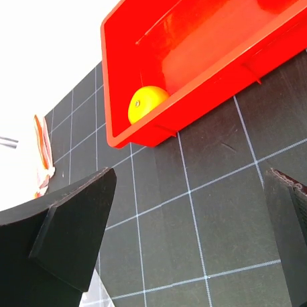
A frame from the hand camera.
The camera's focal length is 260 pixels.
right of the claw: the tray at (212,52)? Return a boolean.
True
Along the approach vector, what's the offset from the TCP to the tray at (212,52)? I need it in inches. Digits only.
11.2
